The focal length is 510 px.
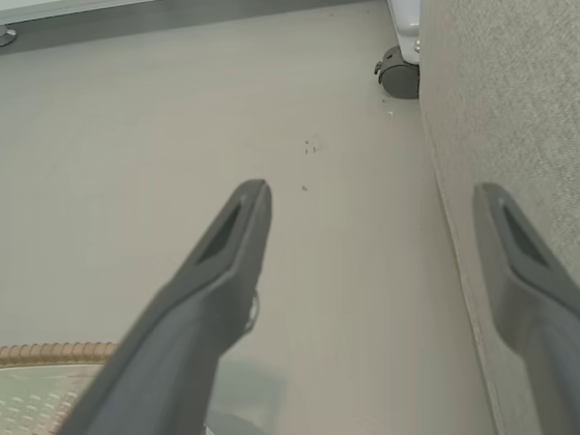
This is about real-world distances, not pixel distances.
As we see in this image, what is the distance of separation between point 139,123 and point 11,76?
25.0 centimetres

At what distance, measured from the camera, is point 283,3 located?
2.321 feet

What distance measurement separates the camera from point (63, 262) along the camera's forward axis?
55.0 cm

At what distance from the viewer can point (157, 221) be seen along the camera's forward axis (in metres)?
0.549

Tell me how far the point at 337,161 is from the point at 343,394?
0.232 m

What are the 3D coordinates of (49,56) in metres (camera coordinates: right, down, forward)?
(-0.345, -0.233, 0.749)

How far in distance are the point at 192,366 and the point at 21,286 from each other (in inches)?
21.03

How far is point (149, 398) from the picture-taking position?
70 millimetres

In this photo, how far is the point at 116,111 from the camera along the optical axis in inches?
25.75

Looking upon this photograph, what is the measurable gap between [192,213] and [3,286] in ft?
0.644

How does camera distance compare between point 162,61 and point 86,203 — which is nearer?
point 86,203

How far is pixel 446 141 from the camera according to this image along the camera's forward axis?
29.9 cm

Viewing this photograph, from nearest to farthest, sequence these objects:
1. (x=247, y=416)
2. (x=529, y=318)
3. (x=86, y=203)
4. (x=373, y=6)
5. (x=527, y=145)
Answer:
(x=529, y=318)
(x=527, y=145)
(x=247, y=416)
(x=86, y=203)
(x=373, y=6)

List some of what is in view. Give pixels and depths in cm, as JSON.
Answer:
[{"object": "caster", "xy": [399, 79], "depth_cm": 55.0}]

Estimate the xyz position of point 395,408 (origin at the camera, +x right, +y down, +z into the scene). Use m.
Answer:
(0.082, 0.146, 0.404)

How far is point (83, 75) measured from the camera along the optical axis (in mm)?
708

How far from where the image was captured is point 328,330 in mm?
448

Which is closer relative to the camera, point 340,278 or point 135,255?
point 340,278
